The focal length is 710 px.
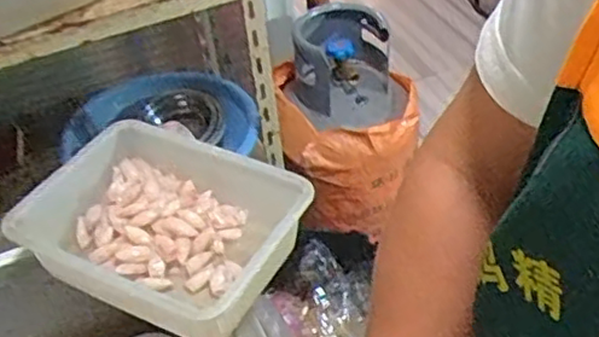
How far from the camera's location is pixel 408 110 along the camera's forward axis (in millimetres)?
1364

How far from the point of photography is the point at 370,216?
1428 millimetres

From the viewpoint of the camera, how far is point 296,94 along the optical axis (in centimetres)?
133.0

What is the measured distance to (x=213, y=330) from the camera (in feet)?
2.414

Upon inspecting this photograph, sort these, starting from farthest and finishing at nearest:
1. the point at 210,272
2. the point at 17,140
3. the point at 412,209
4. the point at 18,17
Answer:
the point at 17,140 → the point at 18,17 → the point at 210,272 → the point at 412,209

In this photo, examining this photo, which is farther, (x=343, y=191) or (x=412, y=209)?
(x=343, y=191)

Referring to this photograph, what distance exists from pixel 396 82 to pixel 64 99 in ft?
2.019

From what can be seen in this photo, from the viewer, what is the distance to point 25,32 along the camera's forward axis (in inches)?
35.53

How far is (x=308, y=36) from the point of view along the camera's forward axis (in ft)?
4.337

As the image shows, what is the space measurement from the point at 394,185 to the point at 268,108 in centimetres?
40.1

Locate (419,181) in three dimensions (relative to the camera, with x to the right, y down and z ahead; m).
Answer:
(0.069, 0.008, 0.405)

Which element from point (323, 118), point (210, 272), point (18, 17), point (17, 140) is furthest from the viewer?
point (323, 118)

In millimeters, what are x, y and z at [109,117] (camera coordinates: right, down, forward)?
(-327, -87, 1241)

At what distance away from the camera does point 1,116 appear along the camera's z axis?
1.185 metres

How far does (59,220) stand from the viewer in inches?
32.70

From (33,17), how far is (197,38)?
41.5 centimetres

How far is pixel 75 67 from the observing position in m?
1.201

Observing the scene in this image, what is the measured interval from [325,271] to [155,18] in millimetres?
553

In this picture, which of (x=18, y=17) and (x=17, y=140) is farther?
(x=17, y=140)

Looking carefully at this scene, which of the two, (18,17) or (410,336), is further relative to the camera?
(18,17)

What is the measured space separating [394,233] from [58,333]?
24.12 inches

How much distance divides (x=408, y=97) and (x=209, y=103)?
0.396 meters

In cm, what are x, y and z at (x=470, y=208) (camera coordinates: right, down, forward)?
(9.7, 2.3, 40.0)
